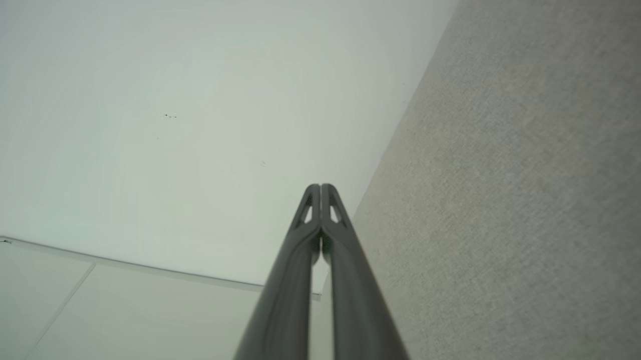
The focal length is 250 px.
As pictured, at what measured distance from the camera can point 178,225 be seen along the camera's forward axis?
879 mm

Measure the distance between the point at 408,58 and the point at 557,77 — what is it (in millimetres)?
411

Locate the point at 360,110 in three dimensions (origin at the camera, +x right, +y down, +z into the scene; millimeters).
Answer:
(99, -161, 589)

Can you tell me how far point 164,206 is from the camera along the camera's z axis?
82.9cm

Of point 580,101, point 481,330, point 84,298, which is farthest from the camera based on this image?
point 84,298

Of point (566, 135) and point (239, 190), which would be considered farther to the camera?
point (239, 190)

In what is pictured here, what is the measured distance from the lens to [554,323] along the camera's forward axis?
0.417ft

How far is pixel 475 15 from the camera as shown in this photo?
0.253m

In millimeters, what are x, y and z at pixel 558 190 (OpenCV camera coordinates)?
(140, 8, 137)

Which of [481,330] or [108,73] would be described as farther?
[108,73]

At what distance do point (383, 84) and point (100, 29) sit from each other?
64.8 cm

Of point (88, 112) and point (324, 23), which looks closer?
point (324, 23)

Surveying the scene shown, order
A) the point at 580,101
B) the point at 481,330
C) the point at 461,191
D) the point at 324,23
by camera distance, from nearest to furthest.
1. the point at 580,101
2. the point at 481,330
3. the point at 461,191
4. the point at 324,23

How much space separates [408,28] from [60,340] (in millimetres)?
1325

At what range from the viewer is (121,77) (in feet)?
1.915

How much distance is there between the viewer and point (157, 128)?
65.8 centimetres

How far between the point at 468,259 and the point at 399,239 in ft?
0.371

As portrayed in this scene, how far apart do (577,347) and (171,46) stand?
28.82 inches

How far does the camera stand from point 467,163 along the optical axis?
0.213 meters

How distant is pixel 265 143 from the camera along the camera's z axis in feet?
2.164

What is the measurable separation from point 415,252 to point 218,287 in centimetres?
100.9

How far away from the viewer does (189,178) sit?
0.752 meters

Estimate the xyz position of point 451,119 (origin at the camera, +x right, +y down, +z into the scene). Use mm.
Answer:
(138, -61, 252)
